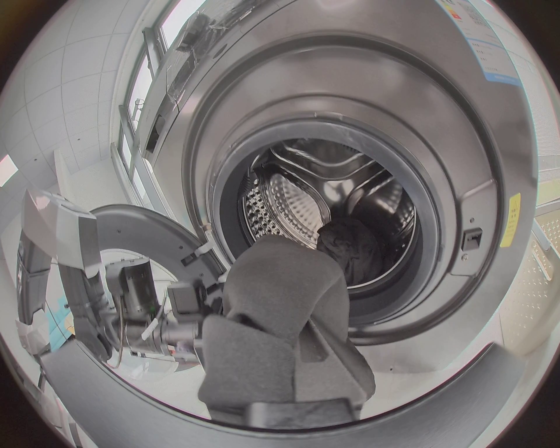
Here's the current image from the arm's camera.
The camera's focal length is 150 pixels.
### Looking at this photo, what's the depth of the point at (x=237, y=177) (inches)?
Its depth is about 8.4 inches.

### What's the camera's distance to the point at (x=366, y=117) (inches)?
Roughly 3.7 inches from the viewpoint.

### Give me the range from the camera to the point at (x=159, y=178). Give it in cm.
28.9 centimetres or so.

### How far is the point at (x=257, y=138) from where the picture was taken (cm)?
It's about 14.3 centimetres away.

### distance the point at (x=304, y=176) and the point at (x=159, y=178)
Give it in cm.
I'd say 38.8 centimetres.

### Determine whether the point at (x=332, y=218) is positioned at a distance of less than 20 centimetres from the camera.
no

